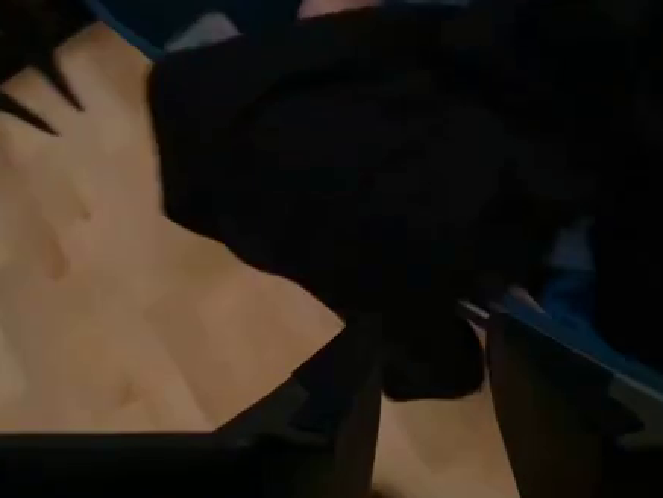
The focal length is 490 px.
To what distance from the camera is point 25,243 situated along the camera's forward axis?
544 millimetres

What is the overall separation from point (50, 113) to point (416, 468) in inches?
21.77

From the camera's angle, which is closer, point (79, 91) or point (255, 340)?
point (255, 340)

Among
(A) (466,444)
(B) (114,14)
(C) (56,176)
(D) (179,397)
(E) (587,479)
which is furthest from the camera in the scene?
(C) (56,176)

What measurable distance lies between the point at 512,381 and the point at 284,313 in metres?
0.372

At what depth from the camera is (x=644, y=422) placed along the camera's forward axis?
5.7cm

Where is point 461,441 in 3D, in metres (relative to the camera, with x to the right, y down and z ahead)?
(0.103, 0.151, 0.378)

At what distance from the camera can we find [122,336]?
480 mm

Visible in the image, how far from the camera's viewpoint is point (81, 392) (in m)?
0.470

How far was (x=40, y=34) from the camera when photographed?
377 millimetres

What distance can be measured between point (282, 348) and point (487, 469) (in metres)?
0.196

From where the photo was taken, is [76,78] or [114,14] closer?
[114,14]

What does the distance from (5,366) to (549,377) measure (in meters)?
0.554

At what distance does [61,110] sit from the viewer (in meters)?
0.597

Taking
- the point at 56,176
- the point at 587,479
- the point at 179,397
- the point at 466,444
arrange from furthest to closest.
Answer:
the point at 56,176 > the point at 179,397 > the point at 466,444 > the point at 587,479

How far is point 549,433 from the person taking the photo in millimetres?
71

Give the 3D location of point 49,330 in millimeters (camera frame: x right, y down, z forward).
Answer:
(-269, 78, 501)

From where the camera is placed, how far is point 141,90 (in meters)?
0.580

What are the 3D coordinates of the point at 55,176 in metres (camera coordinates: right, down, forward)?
(-0.299, -0.079, 0.567)

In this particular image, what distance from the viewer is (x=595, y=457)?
58mm

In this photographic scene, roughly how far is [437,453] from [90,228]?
1.333 feet

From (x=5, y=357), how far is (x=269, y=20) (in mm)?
412

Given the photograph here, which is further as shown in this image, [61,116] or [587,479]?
[61,116]
